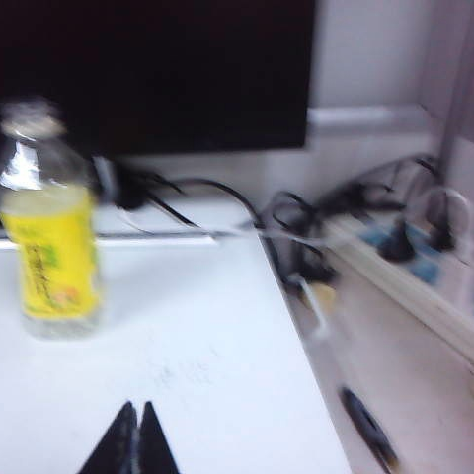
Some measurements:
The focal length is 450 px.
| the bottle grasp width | 0.056m |
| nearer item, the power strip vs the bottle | The bottle |
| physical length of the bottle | 0.170m |
